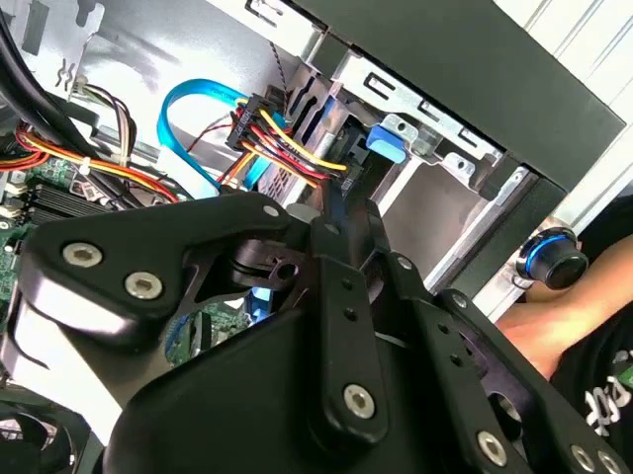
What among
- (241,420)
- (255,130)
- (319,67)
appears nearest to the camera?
(241,420)

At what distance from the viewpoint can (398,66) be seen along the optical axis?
5.36 inches

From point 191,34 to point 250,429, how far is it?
278 mm

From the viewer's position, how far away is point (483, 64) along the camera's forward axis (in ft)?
0.460

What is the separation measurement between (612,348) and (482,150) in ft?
1.299

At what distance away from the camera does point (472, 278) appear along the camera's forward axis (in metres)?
0.193

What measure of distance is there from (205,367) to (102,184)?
201 mm

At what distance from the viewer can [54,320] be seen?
67 mm

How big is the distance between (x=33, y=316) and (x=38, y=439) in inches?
13.92

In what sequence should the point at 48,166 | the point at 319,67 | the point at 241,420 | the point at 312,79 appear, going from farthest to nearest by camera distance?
1. the point at 48,166
2. the point at 312,79
3. the point at 319,67
4. the point at 241,420

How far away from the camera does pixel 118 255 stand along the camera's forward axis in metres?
0.073

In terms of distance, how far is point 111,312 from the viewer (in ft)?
0.210

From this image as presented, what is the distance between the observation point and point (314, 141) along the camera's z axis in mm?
185

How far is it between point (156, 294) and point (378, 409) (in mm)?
43

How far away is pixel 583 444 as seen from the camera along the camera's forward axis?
0.267ft

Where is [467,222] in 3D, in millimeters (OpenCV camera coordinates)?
(80, -6, 207)

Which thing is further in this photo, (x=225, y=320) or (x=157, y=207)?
(x=225, y=320)

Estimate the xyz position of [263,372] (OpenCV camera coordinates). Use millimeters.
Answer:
(-9, 25, 71)

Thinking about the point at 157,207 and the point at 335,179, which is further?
the point at 335,179

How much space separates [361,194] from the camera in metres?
0.179

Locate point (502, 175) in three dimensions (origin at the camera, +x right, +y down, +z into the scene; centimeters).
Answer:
(8.2, -2.6, 17.1)

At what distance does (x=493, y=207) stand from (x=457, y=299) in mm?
77

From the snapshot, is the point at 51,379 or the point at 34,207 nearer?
the point at 51,379
